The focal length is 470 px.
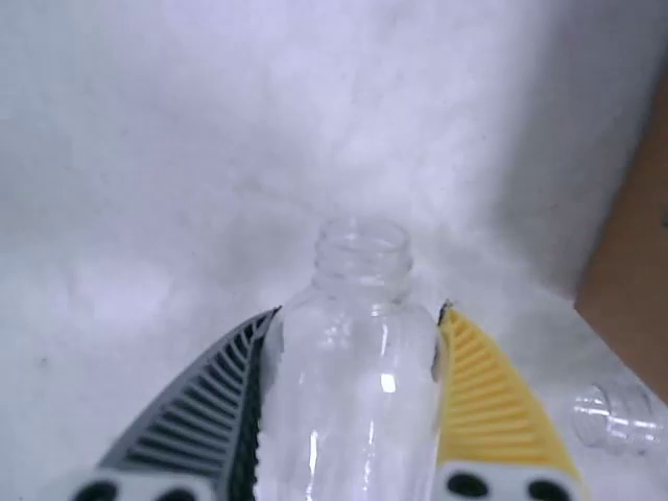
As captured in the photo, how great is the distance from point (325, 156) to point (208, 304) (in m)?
0.056

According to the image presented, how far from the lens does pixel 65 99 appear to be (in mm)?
122

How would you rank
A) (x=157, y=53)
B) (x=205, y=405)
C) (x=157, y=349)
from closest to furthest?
(x=205, y=405)
(x=157, y=53)
(x=157, y=349)

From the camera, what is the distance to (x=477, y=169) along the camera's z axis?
5.14 inches

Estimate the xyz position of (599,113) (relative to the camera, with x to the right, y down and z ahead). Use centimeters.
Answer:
(7.1, -3.7, 12.7)

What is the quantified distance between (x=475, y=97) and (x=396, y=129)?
0.022 metres

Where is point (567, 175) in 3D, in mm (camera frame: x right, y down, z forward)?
(65, -21, 132)

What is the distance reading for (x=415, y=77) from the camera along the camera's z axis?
0.123m

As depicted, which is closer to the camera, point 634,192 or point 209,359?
point 209,359

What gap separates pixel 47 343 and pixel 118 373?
0.074ft

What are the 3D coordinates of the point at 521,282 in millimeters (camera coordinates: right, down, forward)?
(56, 9, 141)

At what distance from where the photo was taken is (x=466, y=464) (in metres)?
0.078

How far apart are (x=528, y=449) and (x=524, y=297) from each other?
68 mm

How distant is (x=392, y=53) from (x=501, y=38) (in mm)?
28

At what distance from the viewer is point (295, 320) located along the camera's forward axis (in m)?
0.115

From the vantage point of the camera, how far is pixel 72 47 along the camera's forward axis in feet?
0.388

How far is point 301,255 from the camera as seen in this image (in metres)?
0.137

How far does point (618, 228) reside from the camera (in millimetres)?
129

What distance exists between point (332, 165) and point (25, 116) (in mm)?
81

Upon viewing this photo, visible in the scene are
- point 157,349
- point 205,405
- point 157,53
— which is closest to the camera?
point 205,405

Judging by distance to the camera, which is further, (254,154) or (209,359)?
(254,154)

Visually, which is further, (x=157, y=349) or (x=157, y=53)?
(x=157, y=349)

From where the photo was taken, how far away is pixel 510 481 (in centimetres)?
7.4
